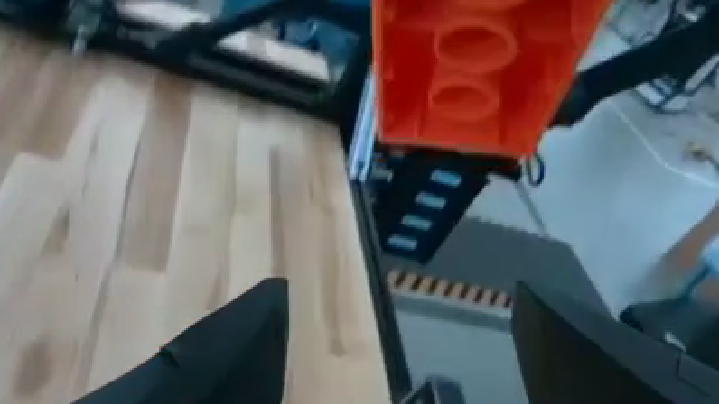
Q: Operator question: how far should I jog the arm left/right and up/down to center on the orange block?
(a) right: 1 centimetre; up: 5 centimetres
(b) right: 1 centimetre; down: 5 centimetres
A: (a)
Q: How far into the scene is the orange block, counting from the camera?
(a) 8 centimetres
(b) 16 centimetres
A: (a)
